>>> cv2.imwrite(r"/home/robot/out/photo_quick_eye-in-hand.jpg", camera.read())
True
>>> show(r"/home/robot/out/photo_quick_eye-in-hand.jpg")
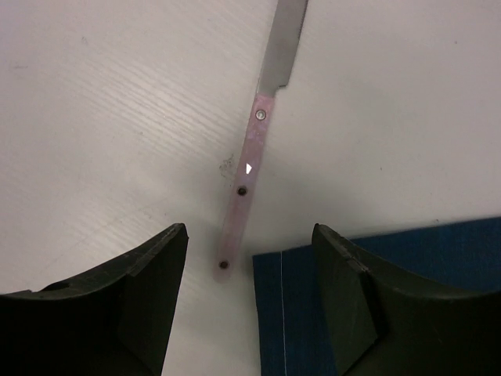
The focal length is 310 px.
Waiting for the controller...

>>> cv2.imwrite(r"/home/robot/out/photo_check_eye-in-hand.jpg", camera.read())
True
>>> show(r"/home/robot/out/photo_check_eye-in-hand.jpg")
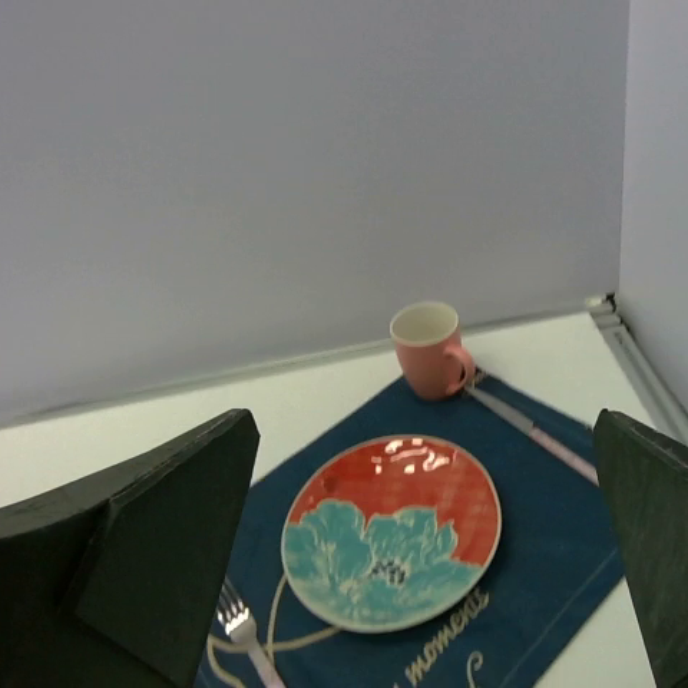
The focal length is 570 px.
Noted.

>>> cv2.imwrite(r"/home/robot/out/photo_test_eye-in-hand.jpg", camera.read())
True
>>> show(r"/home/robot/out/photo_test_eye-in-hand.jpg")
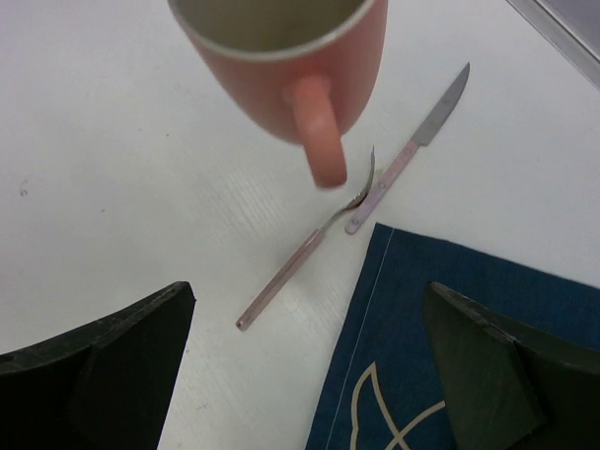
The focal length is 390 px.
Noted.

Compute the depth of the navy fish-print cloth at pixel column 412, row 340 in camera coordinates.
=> Approximately 342mm.
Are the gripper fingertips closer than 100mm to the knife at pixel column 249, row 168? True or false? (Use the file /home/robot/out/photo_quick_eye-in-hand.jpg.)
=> True.
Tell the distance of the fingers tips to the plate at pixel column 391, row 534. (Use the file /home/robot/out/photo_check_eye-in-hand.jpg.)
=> The fingertips are 443mm from the plate at pixel column 391, row 534.
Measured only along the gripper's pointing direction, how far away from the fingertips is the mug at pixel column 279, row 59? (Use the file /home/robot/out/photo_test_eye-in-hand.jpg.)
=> 45mm ahead.
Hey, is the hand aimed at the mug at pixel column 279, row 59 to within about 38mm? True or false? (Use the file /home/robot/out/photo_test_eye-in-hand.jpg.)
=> False.
